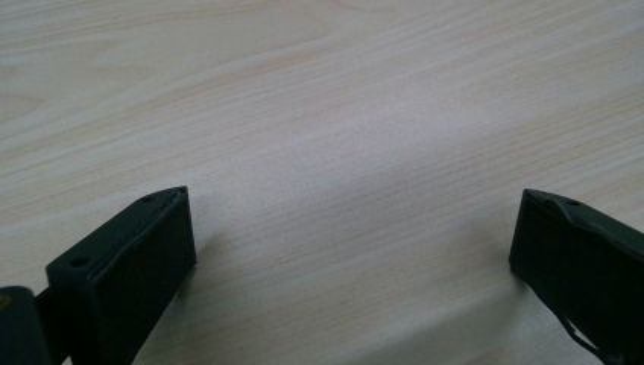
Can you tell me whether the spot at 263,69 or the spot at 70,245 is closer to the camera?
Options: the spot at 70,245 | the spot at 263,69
the spot at 70,245
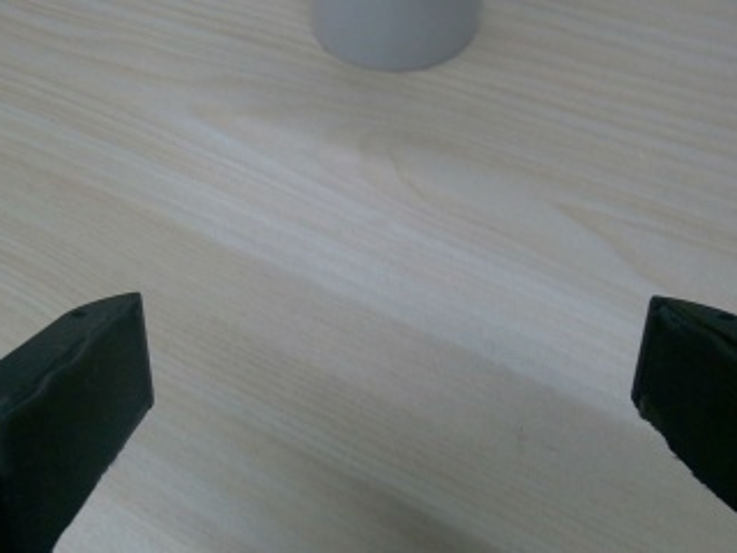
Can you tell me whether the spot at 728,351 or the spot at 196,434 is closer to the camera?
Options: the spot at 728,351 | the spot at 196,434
the spot at 728,351
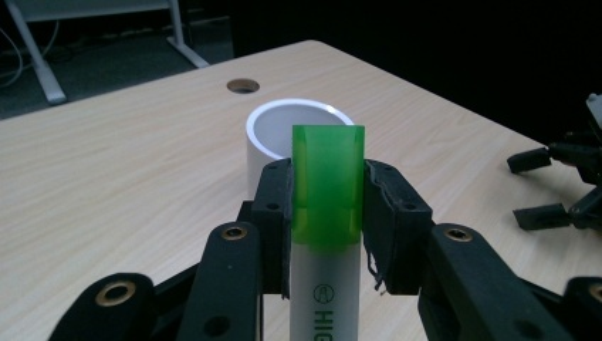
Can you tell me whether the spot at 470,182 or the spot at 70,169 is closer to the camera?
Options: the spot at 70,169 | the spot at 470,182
the spot at 70,169
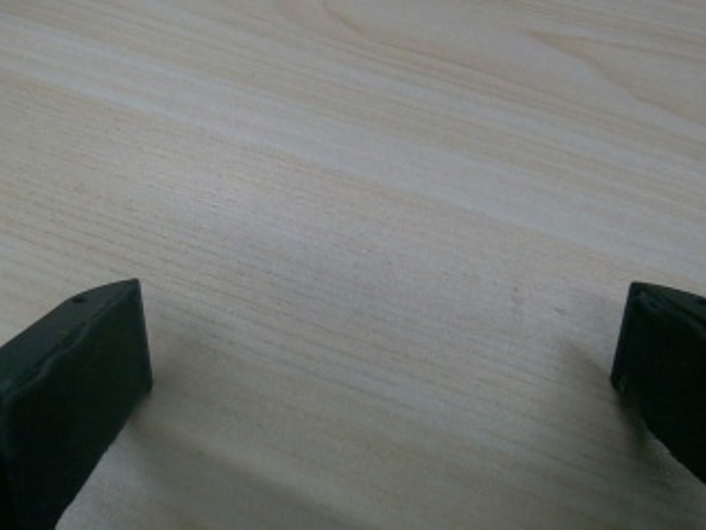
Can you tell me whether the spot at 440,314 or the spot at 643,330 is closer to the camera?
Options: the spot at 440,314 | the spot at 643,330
the spot at 643,330
